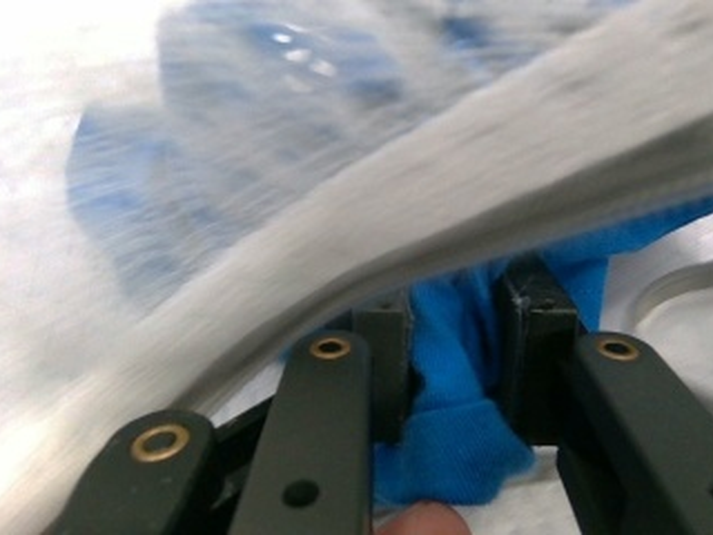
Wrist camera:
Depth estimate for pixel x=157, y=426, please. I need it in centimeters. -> About 6.5 cm.
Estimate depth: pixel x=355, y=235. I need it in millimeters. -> About 71 mm.
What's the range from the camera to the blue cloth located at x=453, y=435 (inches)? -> About 3.3 in.
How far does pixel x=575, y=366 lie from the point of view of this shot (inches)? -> About 2.8 in.
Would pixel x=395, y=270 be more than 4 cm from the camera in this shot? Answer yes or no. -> Yes.
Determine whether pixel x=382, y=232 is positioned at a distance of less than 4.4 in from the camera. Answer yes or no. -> Yes.
